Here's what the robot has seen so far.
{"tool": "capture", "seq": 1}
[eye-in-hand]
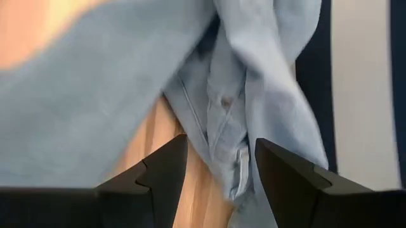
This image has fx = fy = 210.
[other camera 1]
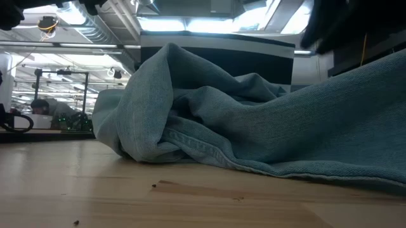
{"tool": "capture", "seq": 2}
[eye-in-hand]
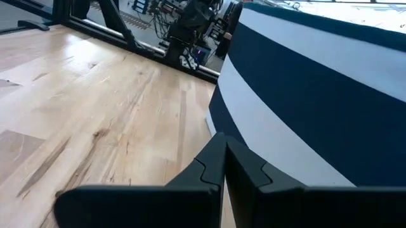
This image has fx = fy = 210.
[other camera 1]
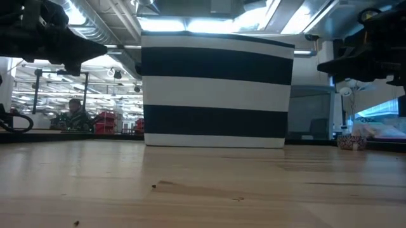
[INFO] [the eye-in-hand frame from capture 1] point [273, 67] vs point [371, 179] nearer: Point [273, 67].
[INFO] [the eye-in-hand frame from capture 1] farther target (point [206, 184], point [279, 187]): Point [206, 184].
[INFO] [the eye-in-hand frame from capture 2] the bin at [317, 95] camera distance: 19.1 centimetres.
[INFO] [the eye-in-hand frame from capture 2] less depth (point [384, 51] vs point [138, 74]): Point [384, 51].
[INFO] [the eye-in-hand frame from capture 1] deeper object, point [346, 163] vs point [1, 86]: Point [346, 163].
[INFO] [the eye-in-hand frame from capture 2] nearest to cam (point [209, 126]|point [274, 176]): Point [274, 176].
